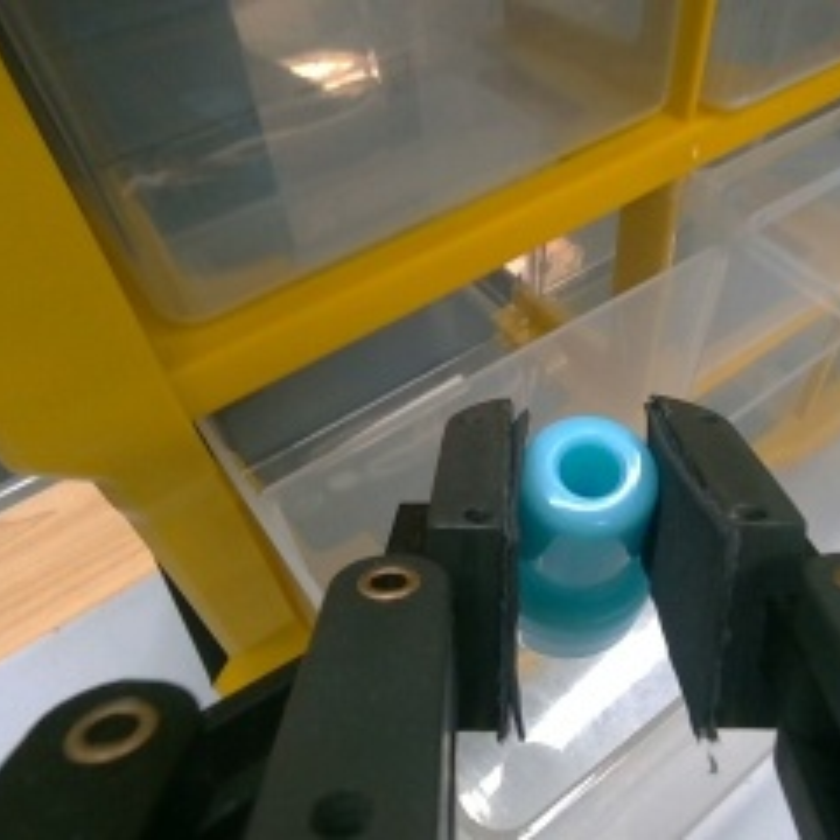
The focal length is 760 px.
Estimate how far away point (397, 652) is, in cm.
6.1
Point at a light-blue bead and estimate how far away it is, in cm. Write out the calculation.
Location: (589, 484)
Edge pixels: (588, 418), (588, 652)
Size in pixels = 652 - 418 = 234 px
Actual size ≈ 2.9 cm
Distance from the camera = focal length × actual size / size in pixels = 760 × 2.9 / 234 = 9.4 cm
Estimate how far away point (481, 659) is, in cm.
7.7
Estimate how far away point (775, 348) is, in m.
0.17
